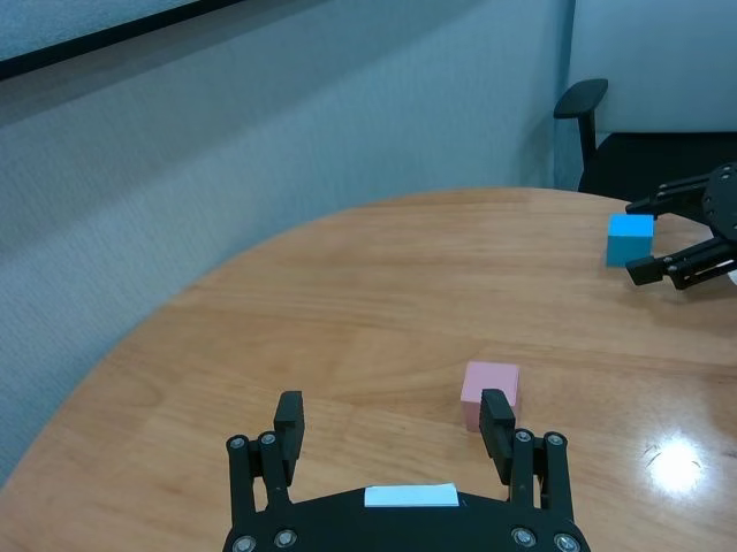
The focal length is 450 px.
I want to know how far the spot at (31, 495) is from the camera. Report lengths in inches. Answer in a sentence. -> The spot at (31, 495) appears at a camera distance of 12.7 in.
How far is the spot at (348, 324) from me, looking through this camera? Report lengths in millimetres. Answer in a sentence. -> The spot at (348, 324) appears at a camera distance of 383 mm.
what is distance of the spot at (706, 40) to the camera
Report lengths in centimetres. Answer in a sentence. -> From the lens, the spot at (706, 40) is about 100.5 cm away.
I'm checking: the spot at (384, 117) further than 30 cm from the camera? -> yes
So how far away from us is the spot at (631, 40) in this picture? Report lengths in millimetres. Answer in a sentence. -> The spot at (631, 40) sits 1066 mm from the camera.
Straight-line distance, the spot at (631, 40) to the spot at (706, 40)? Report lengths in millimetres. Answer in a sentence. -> A straight line from the spot at (631, 40) to the spot at (706, 40) would be 147 mm long.
